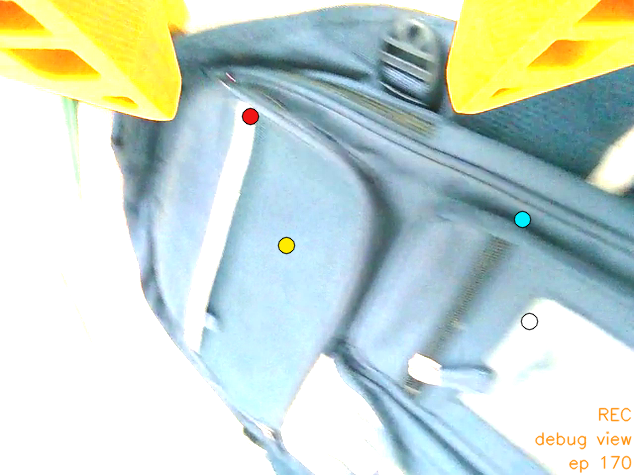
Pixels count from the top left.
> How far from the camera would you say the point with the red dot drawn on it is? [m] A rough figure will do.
0.22
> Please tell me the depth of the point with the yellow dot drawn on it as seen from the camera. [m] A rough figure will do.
0.24
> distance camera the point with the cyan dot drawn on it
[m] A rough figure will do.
0.16
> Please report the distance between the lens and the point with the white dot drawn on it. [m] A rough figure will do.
0.17
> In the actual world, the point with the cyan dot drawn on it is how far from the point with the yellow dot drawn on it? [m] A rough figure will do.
0.13
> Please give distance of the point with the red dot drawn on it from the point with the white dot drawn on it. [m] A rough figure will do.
0.18
